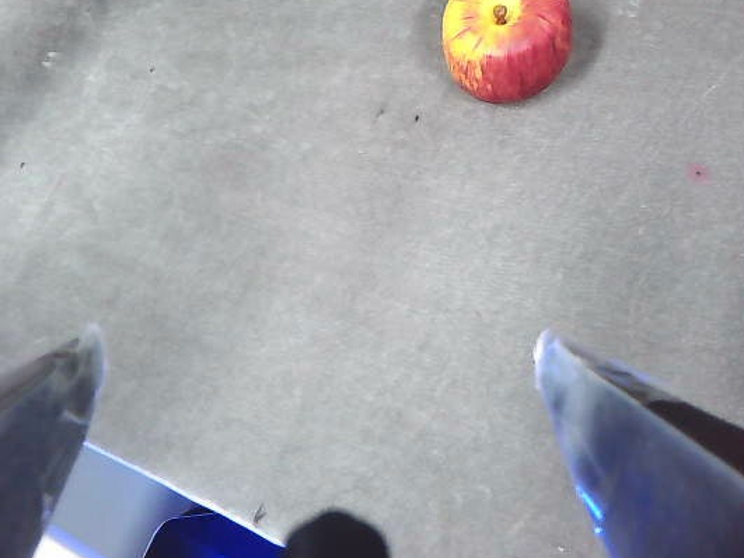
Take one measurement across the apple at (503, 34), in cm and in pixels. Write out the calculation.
Actual span ~ 6.8 cm
Opposite edges: (443, 34), (570, 34)
Span in pixels = 570 - 443 = 127 px
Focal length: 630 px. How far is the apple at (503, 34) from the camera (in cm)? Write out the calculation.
Depth = focal length * actual span / span in pixels = 630 * 6.8 / 127 = 33.7 cm
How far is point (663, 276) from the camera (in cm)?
31.9
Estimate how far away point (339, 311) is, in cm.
36.1
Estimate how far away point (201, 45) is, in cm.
48.0
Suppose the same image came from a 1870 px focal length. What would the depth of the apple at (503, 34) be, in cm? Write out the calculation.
Depth = focal length * actual span / span in pixels = 1870 * 6.8 / 127 = 100.1 cm
